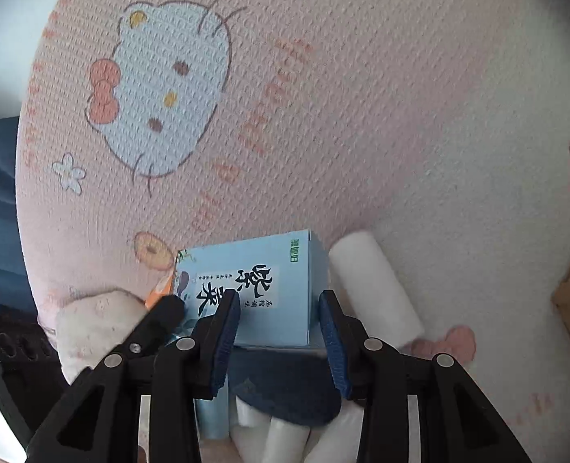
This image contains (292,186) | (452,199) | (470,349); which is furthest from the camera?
(292,186)

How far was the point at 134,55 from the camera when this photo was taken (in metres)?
0.135

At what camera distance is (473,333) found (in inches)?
4.98

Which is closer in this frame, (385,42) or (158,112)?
(385,42)

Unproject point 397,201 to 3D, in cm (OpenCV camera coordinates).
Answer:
(9.8, -2.6, 20.1)

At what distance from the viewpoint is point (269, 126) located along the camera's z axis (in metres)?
0.178

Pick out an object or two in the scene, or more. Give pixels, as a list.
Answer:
- dark denim pouch [287,384]

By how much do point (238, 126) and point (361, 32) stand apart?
0.395 ft

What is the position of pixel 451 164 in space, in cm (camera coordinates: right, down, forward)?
(13.6, -5.4, 16.5)

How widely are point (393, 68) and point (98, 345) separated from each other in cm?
52.5

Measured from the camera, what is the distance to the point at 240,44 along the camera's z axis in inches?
5.54

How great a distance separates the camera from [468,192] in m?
0.152

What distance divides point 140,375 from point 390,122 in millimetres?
214

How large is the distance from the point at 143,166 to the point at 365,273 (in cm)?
20.9

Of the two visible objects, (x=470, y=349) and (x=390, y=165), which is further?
(x=390, y=165)

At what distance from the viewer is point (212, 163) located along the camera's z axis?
196mm

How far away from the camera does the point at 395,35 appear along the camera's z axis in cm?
12.9

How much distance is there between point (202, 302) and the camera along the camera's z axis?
130mm
